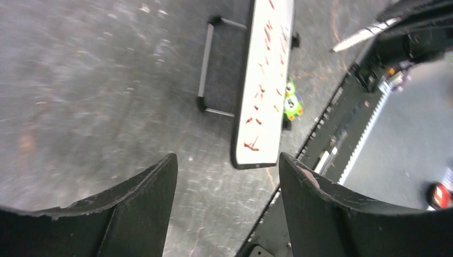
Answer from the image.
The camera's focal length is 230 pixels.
The marker near (378, 27), compared to the whiteboard near (255, 152), appears on the right side in the image.
The way the marker near (378, 27) must go, vertically in the frame, to land at the whiteboard near (255, 152) is down.
